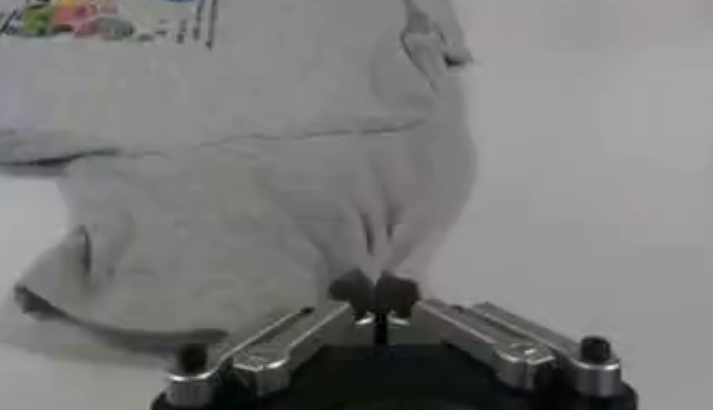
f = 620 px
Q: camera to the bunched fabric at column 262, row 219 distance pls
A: About 248 mm.
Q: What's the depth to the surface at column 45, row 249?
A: About 236 mm.
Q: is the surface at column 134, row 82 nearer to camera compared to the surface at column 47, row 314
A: No.
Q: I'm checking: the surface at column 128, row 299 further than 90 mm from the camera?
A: Yes.
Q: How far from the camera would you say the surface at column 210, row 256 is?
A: About 231 mm.
